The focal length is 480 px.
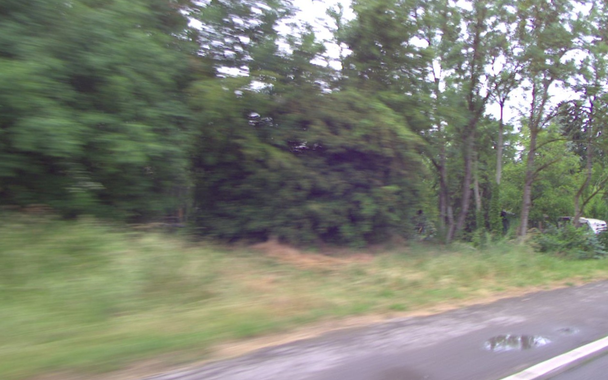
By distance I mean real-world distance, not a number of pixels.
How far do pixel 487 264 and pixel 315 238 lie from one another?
3.56 m

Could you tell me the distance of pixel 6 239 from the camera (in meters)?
6.43

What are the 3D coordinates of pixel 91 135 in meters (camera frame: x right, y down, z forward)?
(-3.53, -0.87, 8.22)

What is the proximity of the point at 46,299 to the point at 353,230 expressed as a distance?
6479mm

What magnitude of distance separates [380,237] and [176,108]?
647 cm

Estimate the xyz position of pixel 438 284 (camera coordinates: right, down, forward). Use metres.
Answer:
(2.28, 1.54, 7.93)

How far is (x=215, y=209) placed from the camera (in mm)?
11035

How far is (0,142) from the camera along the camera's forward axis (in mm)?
7385

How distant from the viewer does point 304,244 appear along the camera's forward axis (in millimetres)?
10236

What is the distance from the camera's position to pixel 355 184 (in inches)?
420

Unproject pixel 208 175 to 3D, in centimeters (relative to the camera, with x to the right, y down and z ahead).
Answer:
(-212, -30, 1078)

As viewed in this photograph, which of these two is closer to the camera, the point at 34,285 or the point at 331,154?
the point at 34,285

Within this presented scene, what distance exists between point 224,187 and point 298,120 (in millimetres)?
2115

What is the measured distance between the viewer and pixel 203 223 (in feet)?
34.0

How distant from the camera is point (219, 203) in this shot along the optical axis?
11454 millimetres

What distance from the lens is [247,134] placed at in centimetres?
1012

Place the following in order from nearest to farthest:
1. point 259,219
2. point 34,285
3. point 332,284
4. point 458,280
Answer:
point 34,285
point 332,284
point 458,280
point 259,219

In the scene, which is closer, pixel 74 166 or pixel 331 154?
pixel 74 166

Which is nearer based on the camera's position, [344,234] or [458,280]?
[458,280]

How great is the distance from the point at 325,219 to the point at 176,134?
3.34 meters

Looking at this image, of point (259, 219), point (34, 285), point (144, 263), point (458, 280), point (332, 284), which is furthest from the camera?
point (259, 219)

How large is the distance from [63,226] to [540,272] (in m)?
8.95

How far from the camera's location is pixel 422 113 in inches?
451
